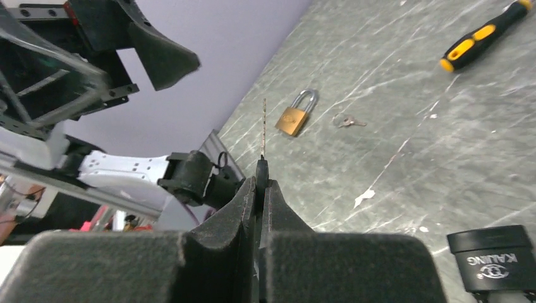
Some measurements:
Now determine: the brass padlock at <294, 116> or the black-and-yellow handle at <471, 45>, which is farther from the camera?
the brass padlock
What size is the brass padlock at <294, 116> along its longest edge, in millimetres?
105 millimetres
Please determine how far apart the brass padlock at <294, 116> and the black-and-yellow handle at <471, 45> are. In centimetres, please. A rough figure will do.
29 centimetres
